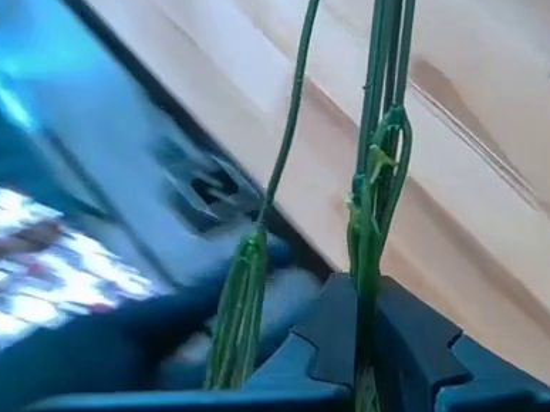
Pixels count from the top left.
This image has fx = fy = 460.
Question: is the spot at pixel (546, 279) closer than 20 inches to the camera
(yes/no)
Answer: Yes

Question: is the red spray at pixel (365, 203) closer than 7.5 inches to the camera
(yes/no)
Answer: Yes

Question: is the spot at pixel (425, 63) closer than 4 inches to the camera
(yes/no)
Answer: No

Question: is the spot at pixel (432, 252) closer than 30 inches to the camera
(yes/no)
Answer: Yes

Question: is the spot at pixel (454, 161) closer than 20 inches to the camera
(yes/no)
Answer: Yes

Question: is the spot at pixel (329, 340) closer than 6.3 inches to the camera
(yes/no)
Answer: Yes

